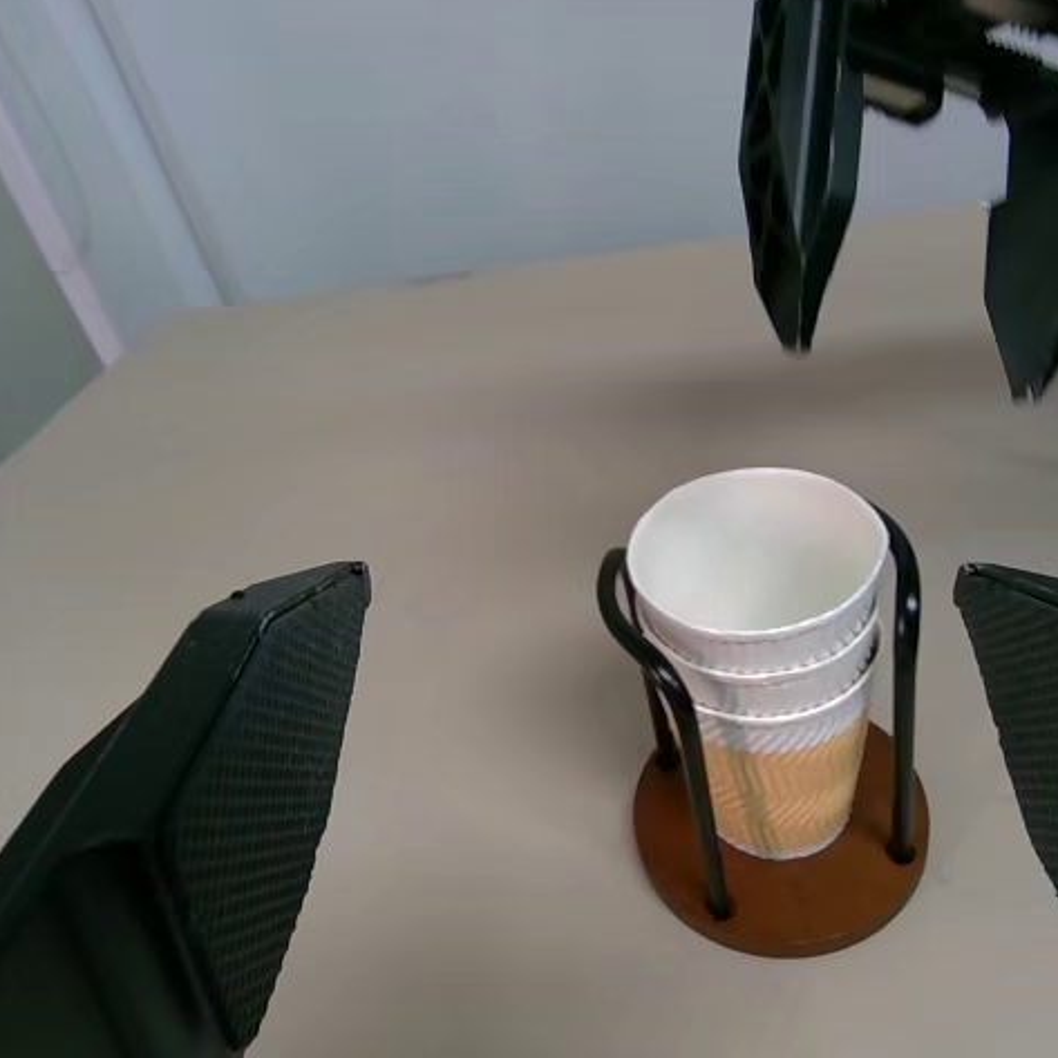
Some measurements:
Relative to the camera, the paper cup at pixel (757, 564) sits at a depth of 28.0 centimetres.
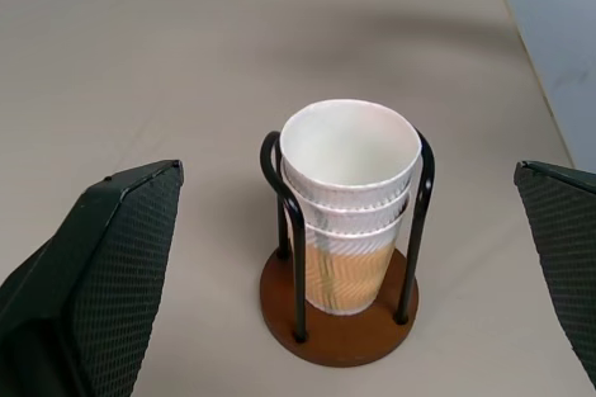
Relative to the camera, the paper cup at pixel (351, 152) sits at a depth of 28.9 centimetres.
